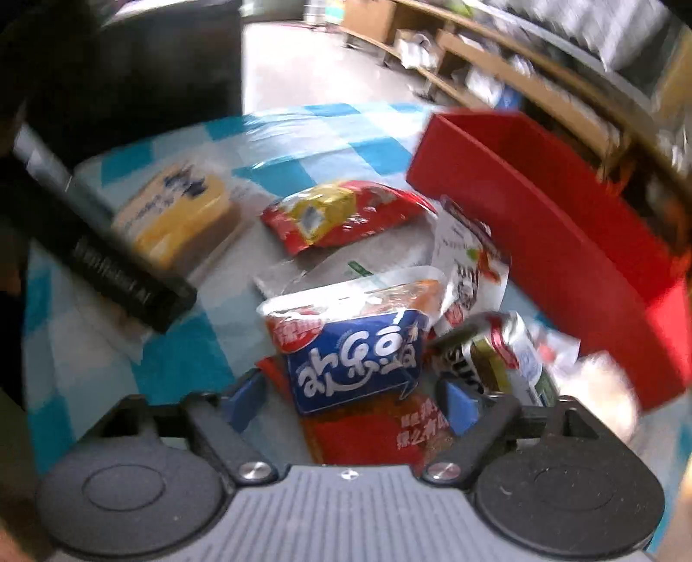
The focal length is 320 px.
What distance is the spot at column 339, row 340 from the camera at, in centimeters? Round it. -> 13 cm
What's the z-distance of the spot at column 328, row 547 from the camera, in centimeters? Round it. -> 4 cm
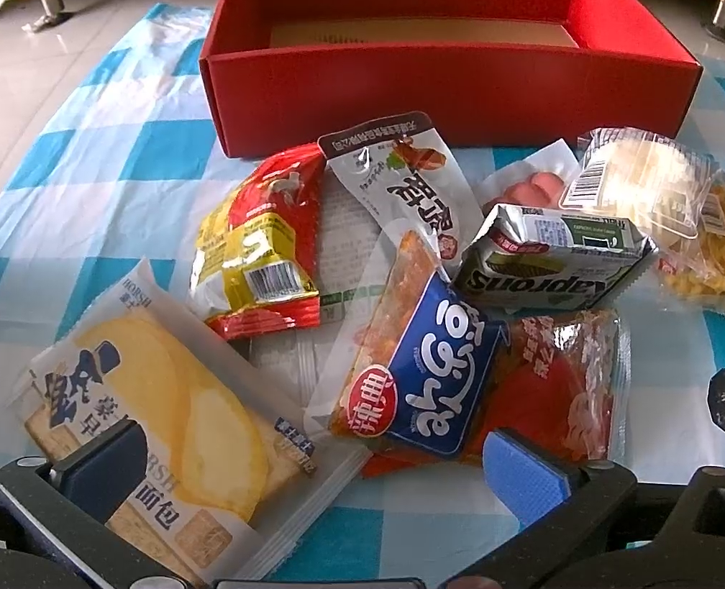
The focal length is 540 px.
What distance is the spot at column 181, row 365 from the camera at, in centimeters? Round it. -> 21 cm
What's the z-distance of the spot at column 170, row 181 from the camera, in centimeters? Round it. -> 29 cm
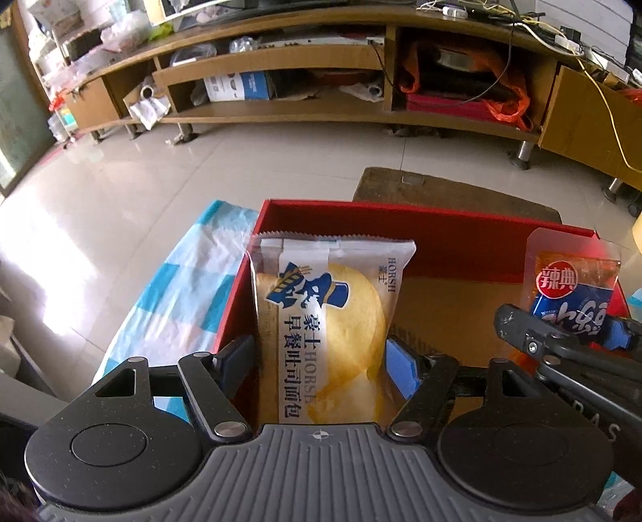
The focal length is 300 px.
What distance is the spot at column 102, row 174 from the camera at, in centimeters? Round it. -> 96 cm
What's the z-distance of the spot at column 280, row 215 from the camera, in centimeters? Round it. -> 22 cm
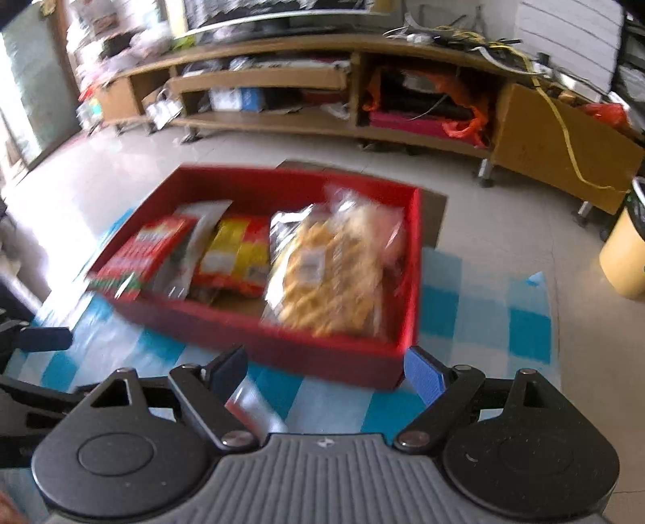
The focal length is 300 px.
What distance is the spot at column 93, row 281 from the camera at, in centimeters? Round it. -> 19 cm
What's the z-distance of the spot at column 426, row 215 from the camera, in centimeters? Round it. -> 38 cm
